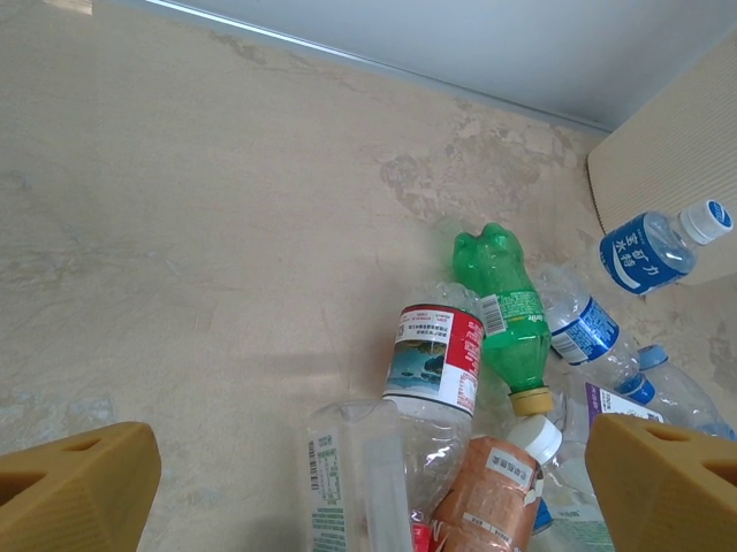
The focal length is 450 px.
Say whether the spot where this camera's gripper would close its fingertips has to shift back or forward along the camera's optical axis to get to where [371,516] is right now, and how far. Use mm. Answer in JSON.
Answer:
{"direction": "forward", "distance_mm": 134}

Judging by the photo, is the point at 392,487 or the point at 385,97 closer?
the point at 392,487

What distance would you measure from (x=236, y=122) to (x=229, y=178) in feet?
0.205

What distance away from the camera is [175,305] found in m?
0.295

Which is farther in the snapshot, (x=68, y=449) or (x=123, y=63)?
(x=123, y=63)

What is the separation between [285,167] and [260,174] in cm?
2.5

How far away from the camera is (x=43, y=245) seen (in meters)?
0.276

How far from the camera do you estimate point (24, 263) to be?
0.875 ft

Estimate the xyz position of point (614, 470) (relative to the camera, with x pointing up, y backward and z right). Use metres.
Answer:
(-0.037, -0.084, 0.047)

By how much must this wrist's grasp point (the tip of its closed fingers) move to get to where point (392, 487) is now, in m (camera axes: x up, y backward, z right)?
(-0.078, -0.140, 0.014)

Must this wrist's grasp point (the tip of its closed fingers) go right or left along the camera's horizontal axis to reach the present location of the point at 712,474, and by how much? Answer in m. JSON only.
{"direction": "right", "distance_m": 0.050}

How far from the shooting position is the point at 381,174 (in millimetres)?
440

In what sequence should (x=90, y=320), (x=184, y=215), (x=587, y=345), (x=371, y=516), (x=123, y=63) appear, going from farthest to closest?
(x=587, y=345), (x=123, y=63), (x=184, y=215), (x=90, y=320), (x=371, y=516)

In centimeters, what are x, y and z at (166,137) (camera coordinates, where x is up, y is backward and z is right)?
(10.7, -35.0, -15.5)

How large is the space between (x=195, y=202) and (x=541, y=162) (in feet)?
1.461

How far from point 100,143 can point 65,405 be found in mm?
187

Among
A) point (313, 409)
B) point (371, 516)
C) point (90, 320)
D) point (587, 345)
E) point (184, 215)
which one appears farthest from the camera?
point (587, 345)

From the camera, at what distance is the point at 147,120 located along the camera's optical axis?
13.75 inches

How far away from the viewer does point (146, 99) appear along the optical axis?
358 millimetres

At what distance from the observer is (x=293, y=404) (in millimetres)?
301

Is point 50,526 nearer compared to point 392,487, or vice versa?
point 50,526

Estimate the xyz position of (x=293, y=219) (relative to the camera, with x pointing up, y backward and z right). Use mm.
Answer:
(44, -369, -58)

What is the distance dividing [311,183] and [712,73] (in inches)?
17.63

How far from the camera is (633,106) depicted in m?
0.789

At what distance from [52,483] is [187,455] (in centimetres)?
21.5

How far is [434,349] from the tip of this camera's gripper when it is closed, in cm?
20.6

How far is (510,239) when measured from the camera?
0.388 metres
